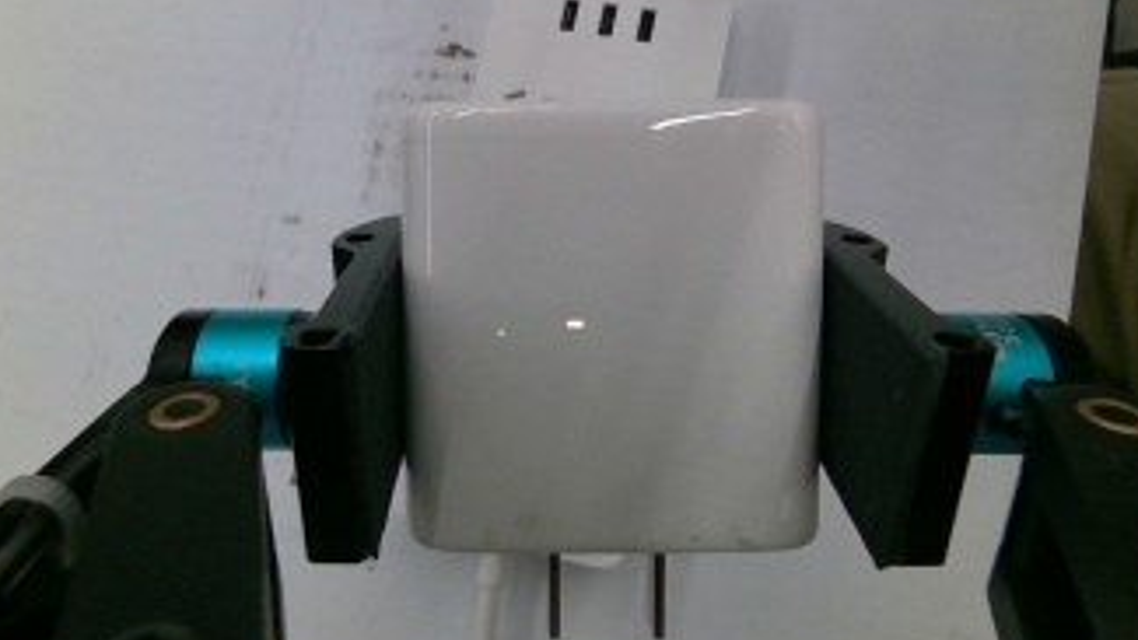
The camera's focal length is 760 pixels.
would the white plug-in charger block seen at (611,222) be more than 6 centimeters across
nope

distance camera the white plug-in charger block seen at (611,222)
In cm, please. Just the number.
7.3

